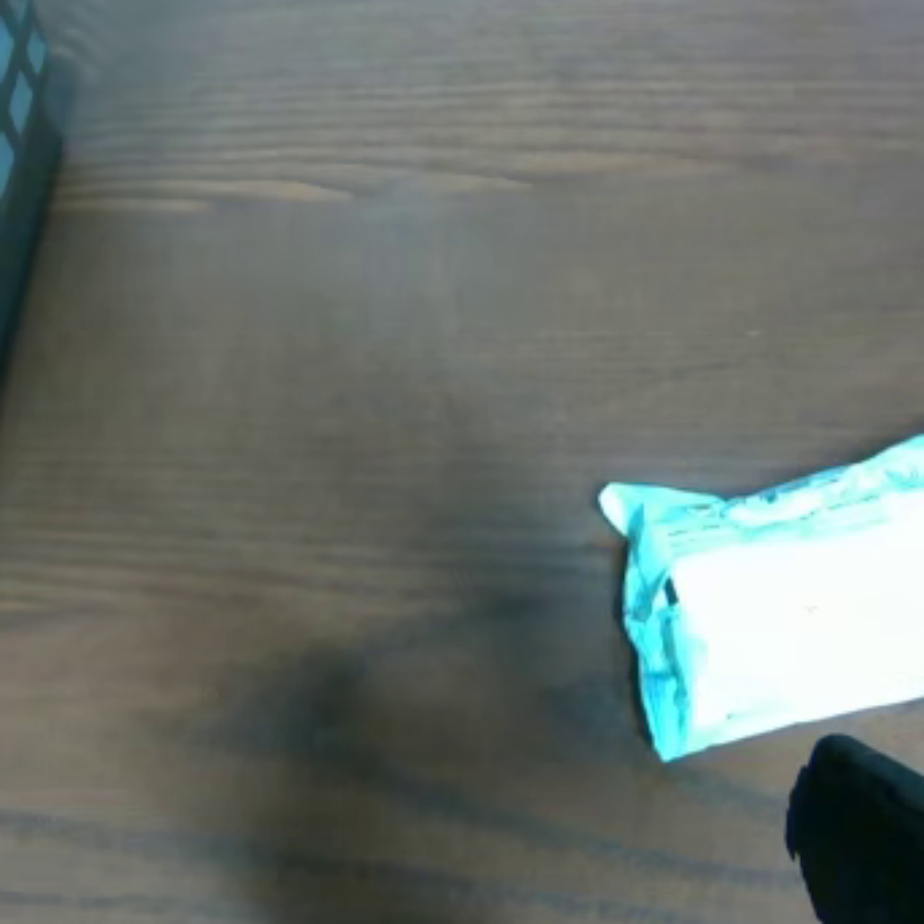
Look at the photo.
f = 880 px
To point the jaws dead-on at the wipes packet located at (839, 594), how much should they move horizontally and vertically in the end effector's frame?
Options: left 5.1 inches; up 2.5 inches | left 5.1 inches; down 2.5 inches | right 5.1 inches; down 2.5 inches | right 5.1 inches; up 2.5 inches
right 5.1 inches; down 2.5 inches

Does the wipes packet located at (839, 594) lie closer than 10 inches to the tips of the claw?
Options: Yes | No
Yes

